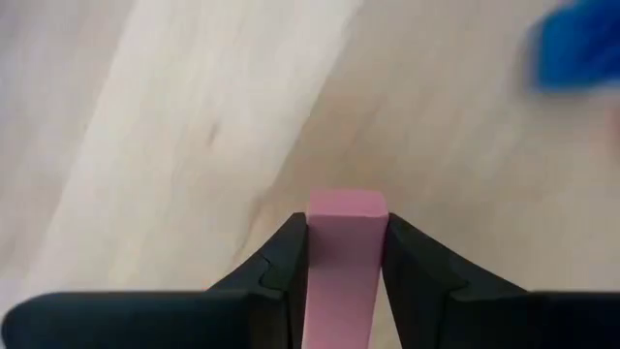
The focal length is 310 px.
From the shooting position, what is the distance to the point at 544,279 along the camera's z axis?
0.166 m

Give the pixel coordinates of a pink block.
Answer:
[343,254]

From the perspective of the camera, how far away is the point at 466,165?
0.154 meters

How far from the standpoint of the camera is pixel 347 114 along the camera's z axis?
14.9cm

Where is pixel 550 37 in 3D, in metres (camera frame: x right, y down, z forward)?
(0.102, -0.060, 0.133)

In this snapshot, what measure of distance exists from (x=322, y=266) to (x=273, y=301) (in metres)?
0.045

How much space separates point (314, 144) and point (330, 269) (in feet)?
0.227

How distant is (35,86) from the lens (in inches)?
5.71

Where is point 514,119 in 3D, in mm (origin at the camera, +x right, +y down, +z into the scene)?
(98, -28, 150)

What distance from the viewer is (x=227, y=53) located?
143 mm

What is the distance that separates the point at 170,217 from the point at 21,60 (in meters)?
0.097

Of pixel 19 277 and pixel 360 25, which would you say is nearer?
pixel 360 25

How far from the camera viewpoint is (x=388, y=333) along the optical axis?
0.561 feet

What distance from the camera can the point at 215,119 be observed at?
0.488 feet

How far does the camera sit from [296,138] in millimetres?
151

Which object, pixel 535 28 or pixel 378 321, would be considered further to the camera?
pixel 378 321

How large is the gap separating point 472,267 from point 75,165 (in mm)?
175
